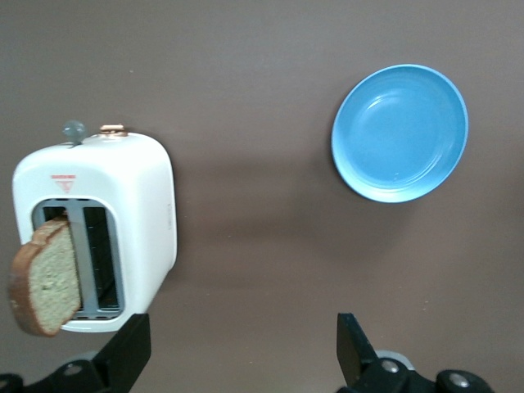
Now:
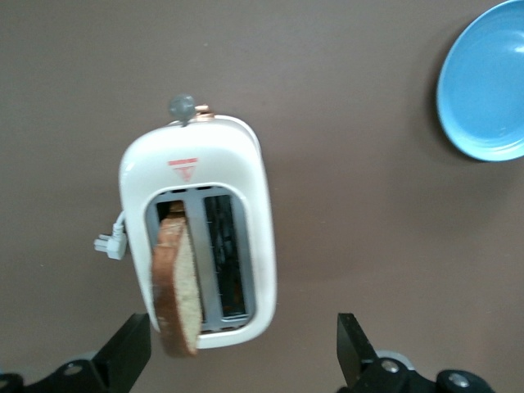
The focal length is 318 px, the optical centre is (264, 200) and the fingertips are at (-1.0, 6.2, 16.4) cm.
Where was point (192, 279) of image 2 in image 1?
[67, 273]
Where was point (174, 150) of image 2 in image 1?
[57, 167]
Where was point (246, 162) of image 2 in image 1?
[117, 183]
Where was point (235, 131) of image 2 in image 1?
[113, 156]
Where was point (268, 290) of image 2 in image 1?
[137, 290]
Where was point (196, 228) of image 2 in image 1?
[77, 231]
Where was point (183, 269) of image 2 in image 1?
[50, 264]
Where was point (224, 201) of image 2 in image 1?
[100, 212]
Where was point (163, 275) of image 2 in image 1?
[19, 267]
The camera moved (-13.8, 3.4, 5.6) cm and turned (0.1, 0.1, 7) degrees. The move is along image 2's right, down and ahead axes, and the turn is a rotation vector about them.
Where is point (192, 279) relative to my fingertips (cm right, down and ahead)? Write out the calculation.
Match in image 1: (67, 273)
Lens distortion: small
Corrected for the turn = (67, 273) rotated by (-0.1, -0.1, -7) degrees = (77, 297)
Parallax in x = 77 − 192 = -115 px
Pixels from centre = 77 − 264 = -187 px
Depth = (focal length × move right − pixels from centre × move ahead) ÷ parallax = (318 × (-13.8) − (-187) × 5.6) ÷ (-115) = (-4388.4 − (-1047.2)) ÷ (-115) = -3341.2 ÷ (-115) = 29.1 cm
Right of the camera = (x − centre x) × depth ÷ focal length = (192 − 264) × 29.1 ÷ 318 = -6.6 cm
Down from the camera = (y − centre y) × depth ÷ focal length = (279 − 200) × 29.1 ÷ 318 = 7.2 cm
Offset = (right, down, depth) − fingertips = (-6.6, 7.2, 29.1) − (-1.0, 6.2, 16.4) = (-5.6, 1.0, 12.7) cm
Would the fingertips close on that exact spot? no
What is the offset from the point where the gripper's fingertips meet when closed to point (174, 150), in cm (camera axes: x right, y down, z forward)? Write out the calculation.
Match in image 1: (57, 167)
Lens distortion: small
Corrected for the turn = (57, 167) rotated by (-0.1, -0.1, -7) degrees = (54, 193)
Parallax in x = 54 − 174 = -120 px
Pixels from centre = 54 − 264 = -210 px
Depth = (focal length × move right − pixels from centre × move ahead) ÷ parallax = (318 × (-13.8) − (-210) × 5.6) ÷ (-120) = (-4388.4 − (-1176)) ÷ (-120) = -3212.4 ÷ (-120) = 26.8 cm
Right of the camera = (x − centre x) × depth ÷ focal length = (174 − 264) × 26.8 ÷ 318 = -7.6 cm
Down from the camera = (y − centre y) × depth ÷ focal length = (150 − 200) × 26.8 ÷ 318 = -4.2 cm
Offset = (right, down, depth) − fingertips = (-7.6, -4.2, 26.8) − (-1.0, 6.2, 16.4) = (-6.6, -10.4, 10.4) cm
Would the fingertips close on that exact spot? no
